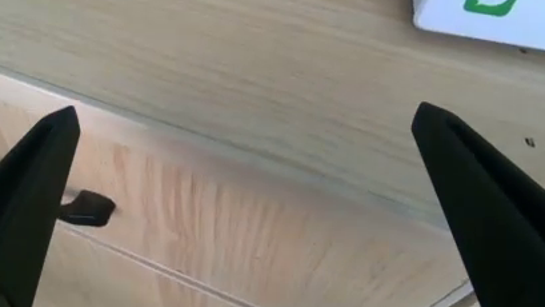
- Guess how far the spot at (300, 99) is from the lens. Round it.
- Approximately 19 cm.
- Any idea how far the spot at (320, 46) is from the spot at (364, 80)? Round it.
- The distance is about 3 cm.
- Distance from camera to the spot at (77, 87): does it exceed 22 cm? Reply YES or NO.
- NO
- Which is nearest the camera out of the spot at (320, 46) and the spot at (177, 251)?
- That would be the spot at (320, 46).
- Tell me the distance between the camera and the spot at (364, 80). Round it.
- The camera is 21 cm from the spot at (364, 80).
